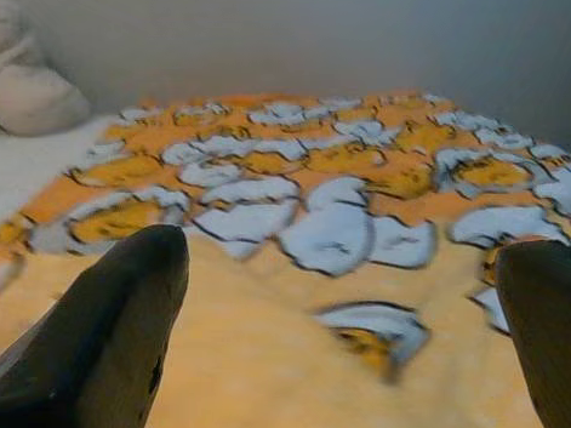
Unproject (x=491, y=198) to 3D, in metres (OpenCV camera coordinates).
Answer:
(0.265, -0.020, 0.622)

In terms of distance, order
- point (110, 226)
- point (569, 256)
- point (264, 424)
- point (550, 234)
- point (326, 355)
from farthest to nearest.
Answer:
point (110, 226), point (550, 234), point (326, 355), point (264, 424), point (569, 256)

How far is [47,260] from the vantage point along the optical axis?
466mm

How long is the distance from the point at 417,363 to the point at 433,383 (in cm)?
2.0

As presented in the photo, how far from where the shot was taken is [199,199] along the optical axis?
688 millimetres

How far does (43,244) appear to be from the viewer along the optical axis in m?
0.573

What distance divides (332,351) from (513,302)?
0.208m

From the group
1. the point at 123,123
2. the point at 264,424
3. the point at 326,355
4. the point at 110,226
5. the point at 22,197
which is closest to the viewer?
the point at 264,424

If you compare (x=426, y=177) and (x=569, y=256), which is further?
(x=426, y=177)

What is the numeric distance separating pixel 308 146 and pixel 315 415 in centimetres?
68.9

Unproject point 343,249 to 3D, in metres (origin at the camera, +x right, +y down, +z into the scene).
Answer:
(0.061, 0.037, 0.517)

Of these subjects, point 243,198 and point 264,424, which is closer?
point 264,424

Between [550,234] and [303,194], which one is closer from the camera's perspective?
[550,234]

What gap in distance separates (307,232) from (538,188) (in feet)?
1.092

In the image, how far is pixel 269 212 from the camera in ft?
2.064

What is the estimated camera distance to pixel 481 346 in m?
0.377

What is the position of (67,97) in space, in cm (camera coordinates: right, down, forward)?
(-48.4, -25.9, 110.3)

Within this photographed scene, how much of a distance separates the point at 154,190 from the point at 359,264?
1.197 ft

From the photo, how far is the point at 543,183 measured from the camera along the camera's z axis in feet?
2.146

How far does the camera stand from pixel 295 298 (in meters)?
0.432

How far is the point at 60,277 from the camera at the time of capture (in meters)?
0.428

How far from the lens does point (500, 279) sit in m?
0.101

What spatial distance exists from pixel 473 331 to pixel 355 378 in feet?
0.543
